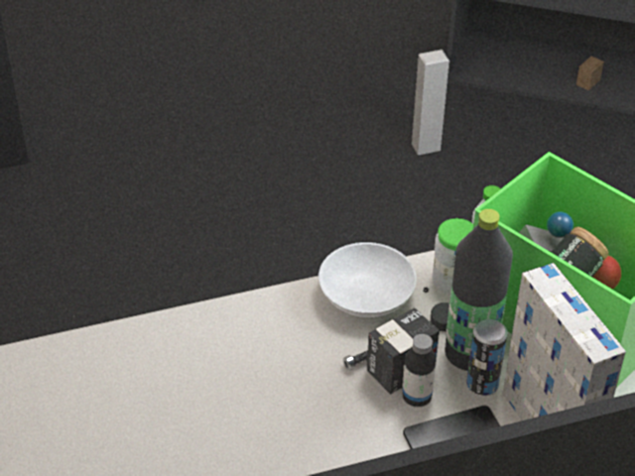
[request] Which is further into the scene, the box at pixel (558,349) or the spot at pixel (395,26)? Answer in a sentence.
[reply] The spot at pixel (395,26) is the farther one.
[request] Say whether the ball at pixel (560,224) is located less than 0.9 m from the camera that shot this. (yes/no)
[reply] no
[request] Quick one: depth of the bottle at pixel (477,286)? Answer in a sentence.
[reply] The bottle at pixel (477,286) sits about 2.03 m away.
[request] How far is the spot at pixel (500,234) from where the picture was taken? Tell me briefly.
[reply] About 2.00 m.
[request] How far does the camera sit from the spot at pixel (312,386)? Answer in a sentence.
[reply] It's roughly 2.14 m from the lens.
[request] Is it the case that the spot at pixel (564,340) is closer to the camera than the spot at pixel (340,284)? (yes/no)
[reply] yes
